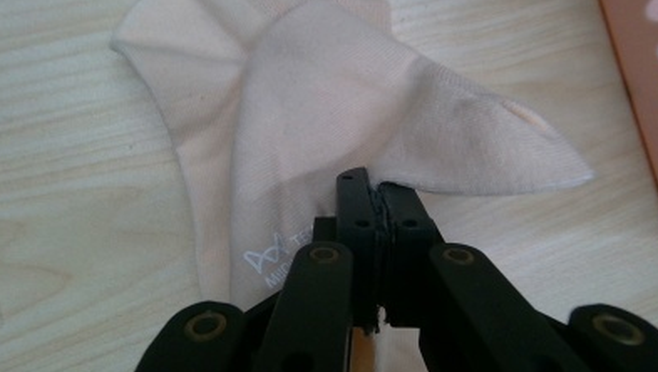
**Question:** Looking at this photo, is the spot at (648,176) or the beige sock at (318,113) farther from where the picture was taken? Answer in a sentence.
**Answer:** The spot at (648,176) is further.

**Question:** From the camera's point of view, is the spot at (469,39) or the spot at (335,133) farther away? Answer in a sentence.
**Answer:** The spot at (469,39) is deeper.

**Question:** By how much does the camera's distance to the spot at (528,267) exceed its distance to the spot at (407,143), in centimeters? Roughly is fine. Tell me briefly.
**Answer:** About 3 centimetres.

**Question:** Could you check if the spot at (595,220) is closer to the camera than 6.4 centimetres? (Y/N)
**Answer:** N

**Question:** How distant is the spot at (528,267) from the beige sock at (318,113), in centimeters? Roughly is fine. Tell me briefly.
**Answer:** Roughly 10 centimetres in a straight line.

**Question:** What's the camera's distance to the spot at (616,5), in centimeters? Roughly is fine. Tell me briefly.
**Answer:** Close to 14 centimetres.

